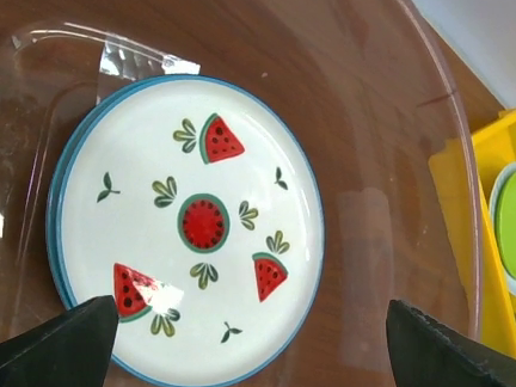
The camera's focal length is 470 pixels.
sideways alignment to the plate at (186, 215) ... Left: 5.0 cm.
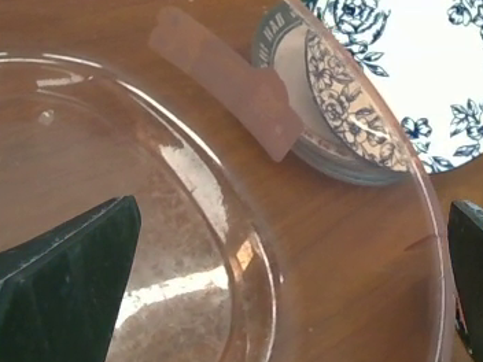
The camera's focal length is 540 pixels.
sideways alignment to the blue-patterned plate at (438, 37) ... Right: 12.1 cm.
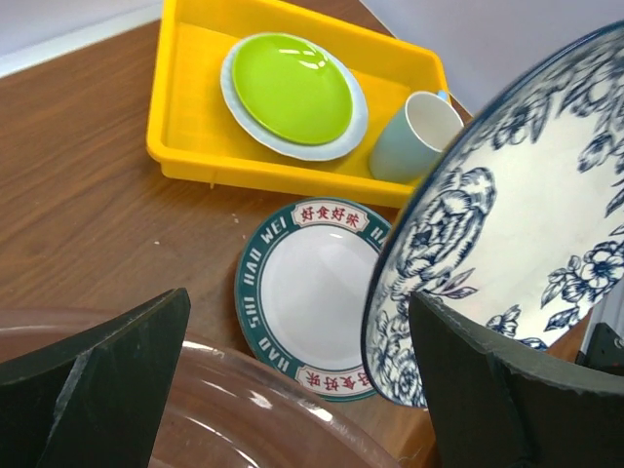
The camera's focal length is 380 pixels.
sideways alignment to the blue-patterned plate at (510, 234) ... Right: 10.5 cm.
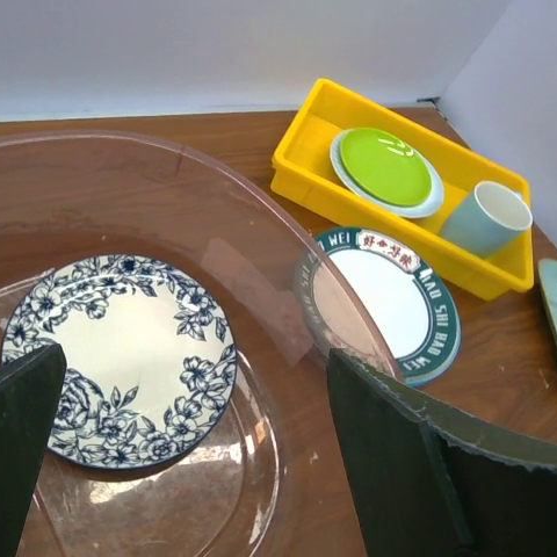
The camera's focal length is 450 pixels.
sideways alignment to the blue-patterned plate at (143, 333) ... Left: 6.6 cm.
